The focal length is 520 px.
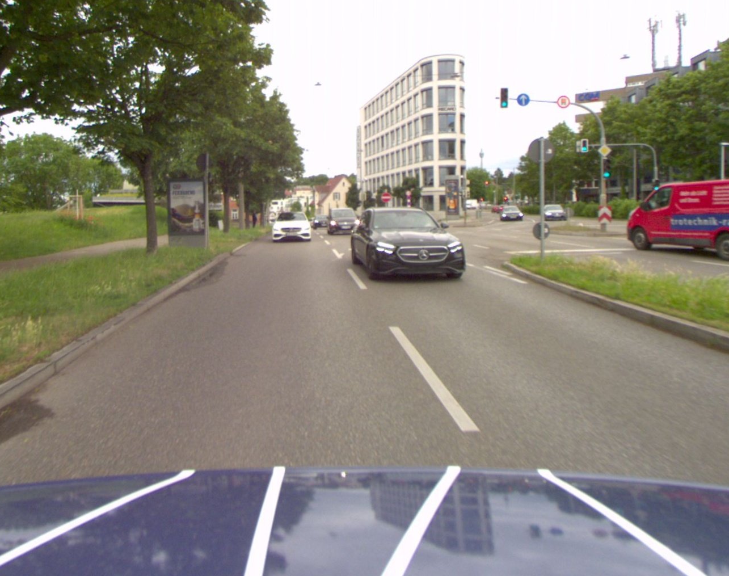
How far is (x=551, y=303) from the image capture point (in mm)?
9804

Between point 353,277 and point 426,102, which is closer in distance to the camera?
point 353,277

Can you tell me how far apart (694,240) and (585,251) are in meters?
5.49

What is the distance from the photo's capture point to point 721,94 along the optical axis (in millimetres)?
41808

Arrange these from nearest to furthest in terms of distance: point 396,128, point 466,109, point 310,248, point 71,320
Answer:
1. point 71,320
2. point 310,248
3. point 466,109
4. point 396,128

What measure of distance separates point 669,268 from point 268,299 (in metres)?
10.7

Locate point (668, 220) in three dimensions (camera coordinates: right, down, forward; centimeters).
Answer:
(789, -192, 1523)

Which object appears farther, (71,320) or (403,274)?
(403,274)

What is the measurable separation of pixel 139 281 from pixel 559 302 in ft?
24.5

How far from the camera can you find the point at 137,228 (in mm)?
27856

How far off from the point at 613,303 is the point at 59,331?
26.0 ft

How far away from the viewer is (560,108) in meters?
23.4

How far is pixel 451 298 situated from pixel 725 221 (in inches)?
296

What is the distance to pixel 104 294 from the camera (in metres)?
8.44

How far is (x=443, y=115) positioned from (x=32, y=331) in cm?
6561

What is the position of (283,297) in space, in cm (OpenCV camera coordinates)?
(-176, 18, 1070)

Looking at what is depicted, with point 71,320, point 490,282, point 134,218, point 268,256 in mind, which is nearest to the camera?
point 71,320

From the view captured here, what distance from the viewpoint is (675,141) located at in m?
49.1

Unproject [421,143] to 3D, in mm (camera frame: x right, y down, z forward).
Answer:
(7054, -19169, 68767)

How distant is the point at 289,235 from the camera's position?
2308cm

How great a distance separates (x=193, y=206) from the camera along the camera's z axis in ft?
55.0

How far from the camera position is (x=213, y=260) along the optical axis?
14.3 meters

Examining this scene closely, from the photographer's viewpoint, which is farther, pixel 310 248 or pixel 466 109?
pixel 466 109
